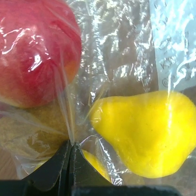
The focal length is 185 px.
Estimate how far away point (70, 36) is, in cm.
12.4
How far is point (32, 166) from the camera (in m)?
0.177
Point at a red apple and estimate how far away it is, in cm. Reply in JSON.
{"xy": [17, 47], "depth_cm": 10.9}
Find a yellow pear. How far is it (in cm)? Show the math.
Location: (149, 134)
Endpoints: (143, 94), (154, 178)
Span in the image = sqrt((154 - 143)^2 + (178 - 94)^2) = 85 px
Actual span ≈ 6.8 cm
Distance = focal length * actual span / span in the image = 185 * 6.8 / 85 = 14.8 cm
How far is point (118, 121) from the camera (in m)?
0.150
